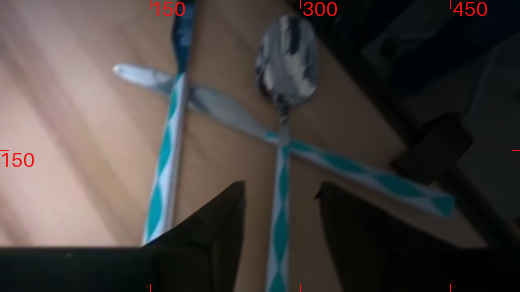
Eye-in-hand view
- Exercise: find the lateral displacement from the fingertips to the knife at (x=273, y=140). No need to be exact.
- 3 mm left
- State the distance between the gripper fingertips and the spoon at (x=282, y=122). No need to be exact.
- 70 mm
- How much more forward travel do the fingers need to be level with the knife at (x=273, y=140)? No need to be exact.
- 63 mm
